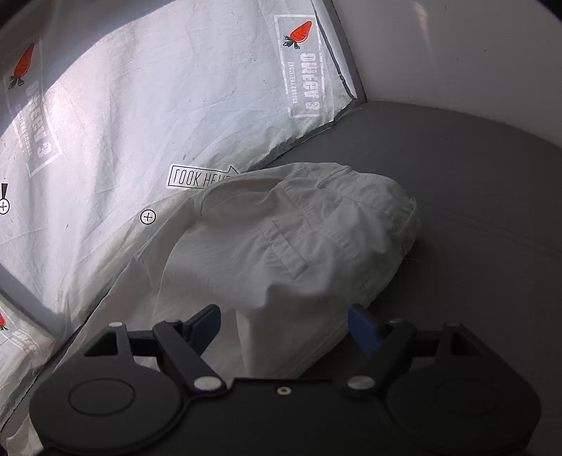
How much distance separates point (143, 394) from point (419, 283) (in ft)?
0.80

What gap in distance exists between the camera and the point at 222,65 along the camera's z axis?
361 millimetres

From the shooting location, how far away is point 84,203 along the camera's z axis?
1.082 feet

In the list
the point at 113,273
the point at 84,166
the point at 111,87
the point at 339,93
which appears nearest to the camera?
the point at 111,87

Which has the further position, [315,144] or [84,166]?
[315,144]

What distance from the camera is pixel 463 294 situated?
20.1 cm

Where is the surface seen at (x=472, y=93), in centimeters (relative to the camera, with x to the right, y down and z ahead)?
(32.6, -26.3, 31.3)

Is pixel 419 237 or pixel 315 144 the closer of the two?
pixel 419 237

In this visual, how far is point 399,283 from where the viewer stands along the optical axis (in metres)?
0.24

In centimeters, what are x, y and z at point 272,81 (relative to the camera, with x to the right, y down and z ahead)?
(-2.7, -30.0, 41.9)

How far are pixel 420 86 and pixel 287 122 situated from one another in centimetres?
28.3

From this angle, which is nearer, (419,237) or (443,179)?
(419,237)

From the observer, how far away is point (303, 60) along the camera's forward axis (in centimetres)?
40.8

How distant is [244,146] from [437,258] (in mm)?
381

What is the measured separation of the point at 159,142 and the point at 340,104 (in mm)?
378

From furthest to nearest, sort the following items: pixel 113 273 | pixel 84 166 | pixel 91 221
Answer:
pixel 113 273
pixel 91 221
pixel 84 166

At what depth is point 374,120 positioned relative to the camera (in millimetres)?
450

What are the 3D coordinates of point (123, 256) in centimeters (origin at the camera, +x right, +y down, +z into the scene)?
(-30.5, 2.5, 42.0)

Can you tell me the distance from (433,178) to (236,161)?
34.0cm

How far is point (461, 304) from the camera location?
0.643 feet

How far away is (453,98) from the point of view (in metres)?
0.35

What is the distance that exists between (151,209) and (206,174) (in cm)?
12.0

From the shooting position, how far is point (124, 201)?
15.08 inches
